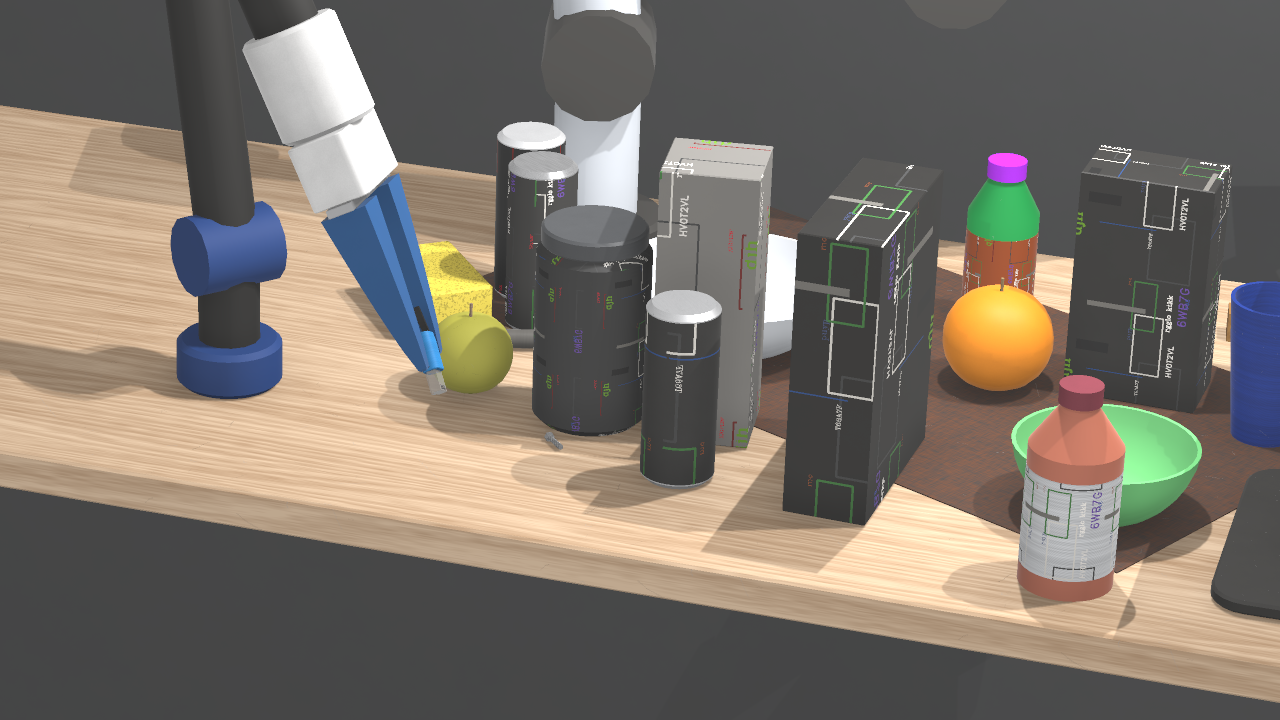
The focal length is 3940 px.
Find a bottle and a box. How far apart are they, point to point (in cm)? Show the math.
Bottle: at (1072, 497), depth: about 261.2 cm
Box: at (861, 339), depth: about 268.1 cm
Difference across the image: about 17.2 cm
Depth difference = 268.1 - 261.2 = 6.9 cm
Straight-line distance = sqrt(difference across the image^2 + depth difference^2) = sqrt(17.2^2 + 6.9^2) = 18.5 cm
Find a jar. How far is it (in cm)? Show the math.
Pixel: (590, 319)
Edge pixels: (589, 436), (595, 205)
Size in the image = sqrt((595 - 589)^2 + (436 - 205)^2) = 231 px
True size: about 16.7 cm
Depth = focal length * true size / size in the image = 3940 * 16.7 / 231 = 284.8 cm
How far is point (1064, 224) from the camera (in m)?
3.503
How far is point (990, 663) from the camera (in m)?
3.694
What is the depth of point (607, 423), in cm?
284.7
